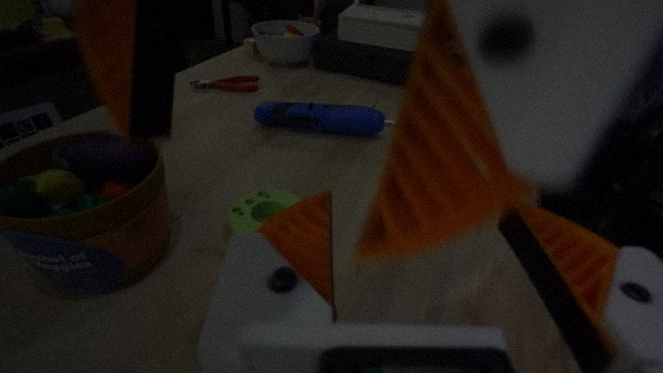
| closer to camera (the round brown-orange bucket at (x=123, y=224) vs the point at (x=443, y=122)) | the point at (x=443, y=122) |
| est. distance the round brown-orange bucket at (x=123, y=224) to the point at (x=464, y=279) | 312 mm |
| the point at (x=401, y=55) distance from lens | 776 mm |
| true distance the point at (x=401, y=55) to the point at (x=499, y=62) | 756 mm |
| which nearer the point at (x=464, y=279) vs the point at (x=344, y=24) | the point at (x=464, y=279) |
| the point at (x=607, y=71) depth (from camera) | 64 mm |
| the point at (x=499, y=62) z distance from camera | 74 mm |
